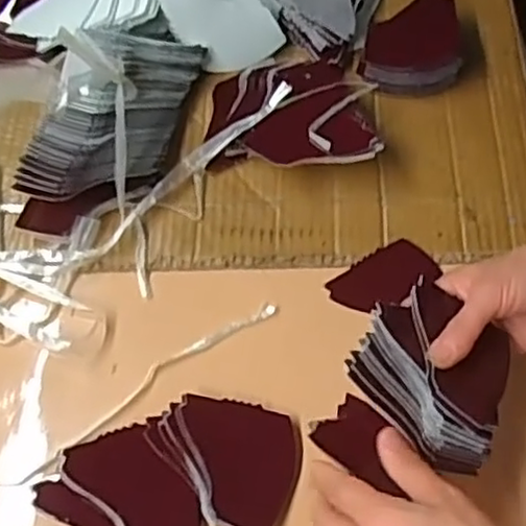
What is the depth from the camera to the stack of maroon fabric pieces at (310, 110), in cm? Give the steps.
Edge pixels: (205, 138), (378, 132)
Actual size parallel to the image plane ≈ 14.5 cm
Apparent size = √((378 - 205)² + (138 - 132)²) = 173 px
Focal length ≈ 710 px
Depth = focal length · actual size / apparent size = 710 · 14.5 / 173 = 59.5 cm
